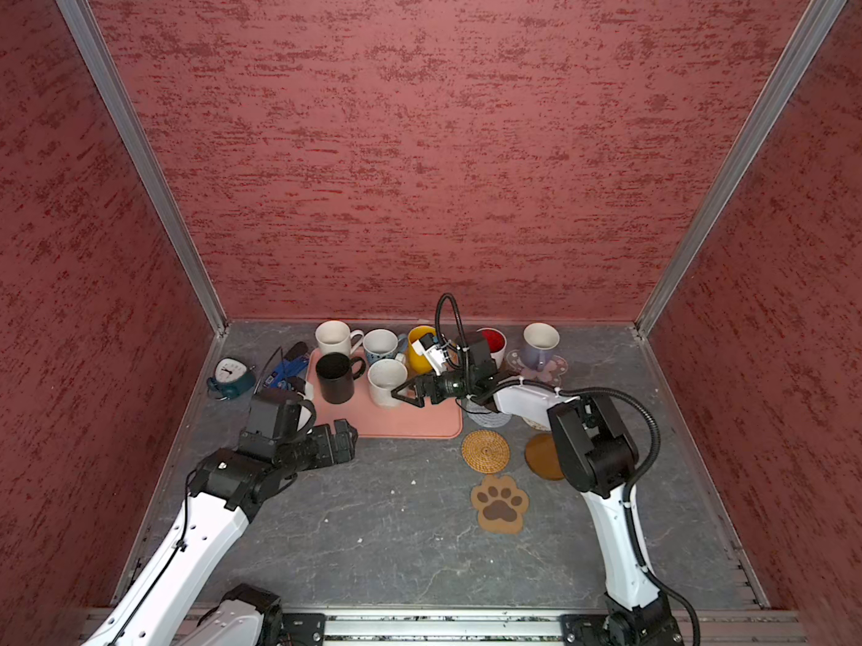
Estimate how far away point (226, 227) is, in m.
1.049
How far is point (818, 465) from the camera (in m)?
0.737
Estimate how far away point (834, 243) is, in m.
0.713
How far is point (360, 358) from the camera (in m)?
1.067
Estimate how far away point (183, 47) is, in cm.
76.7
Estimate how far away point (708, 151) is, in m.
0.901
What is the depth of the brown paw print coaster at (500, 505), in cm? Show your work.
Opposite edges: (471, 505), (530, 505)
True size ≈ 12.1 cm
Apparent size = 530 - 471 = 59 px
Focal length ≈ 440 px
Distance from the camera = focal length · true size / apparent size = 440 · 12.1 / 59 = 90.2 cm
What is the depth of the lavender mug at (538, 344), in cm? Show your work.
Opposite edges: (532, 366), (545, 321)
True size ≈ 12.2 cm
Apparent size = √((545 - 532)² + (366 - 321)²) = 47 px
Distance from the camera = focal length · true size / apparent size = 440 · 12.2 / 47 = 114.2 cm
